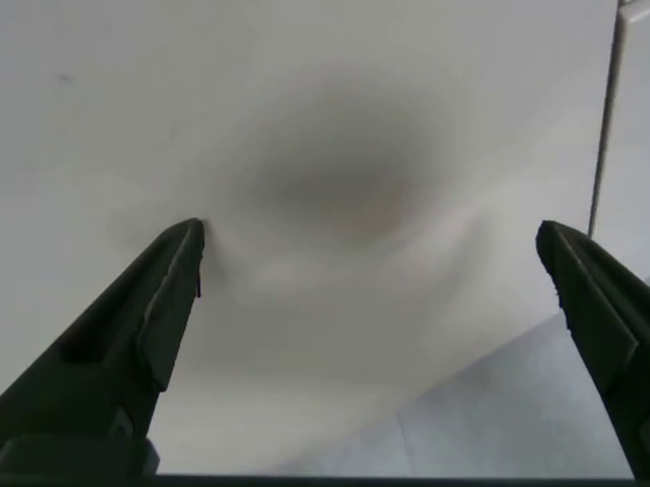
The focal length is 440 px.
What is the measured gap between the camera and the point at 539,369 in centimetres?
58.8

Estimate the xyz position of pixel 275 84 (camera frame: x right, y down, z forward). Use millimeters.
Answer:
(-16, -52, 144)

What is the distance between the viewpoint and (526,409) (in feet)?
1.91

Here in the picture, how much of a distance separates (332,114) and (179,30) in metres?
0.06

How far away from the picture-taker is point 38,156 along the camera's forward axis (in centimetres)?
14.6

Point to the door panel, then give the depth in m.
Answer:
(356, 135), 0.175 m

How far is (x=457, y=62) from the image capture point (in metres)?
0.15

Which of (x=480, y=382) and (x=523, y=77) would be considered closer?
(x=523, y=77)

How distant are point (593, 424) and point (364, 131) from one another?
0.56 metres

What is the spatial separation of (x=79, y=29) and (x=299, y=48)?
0.06 m

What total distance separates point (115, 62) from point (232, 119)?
0.04 meters

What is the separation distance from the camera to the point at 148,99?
0.14m

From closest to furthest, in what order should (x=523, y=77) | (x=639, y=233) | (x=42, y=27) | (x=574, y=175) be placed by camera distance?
(x=42, y=27) → (x=523, y=77) → (x=574, y=175) → (x=639, y=233)

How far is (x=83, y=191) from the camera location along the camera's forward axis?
0.534ft

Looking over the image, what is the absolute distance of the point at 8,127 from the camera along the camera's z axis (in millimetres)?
135

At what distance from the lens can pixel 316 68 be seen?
14.2 cm

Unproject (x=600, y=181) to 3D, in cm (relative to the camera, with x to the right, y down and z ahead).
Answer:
(16.6, -3.7, 25.8)

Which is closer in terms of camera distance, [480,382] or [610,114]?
[610,114]
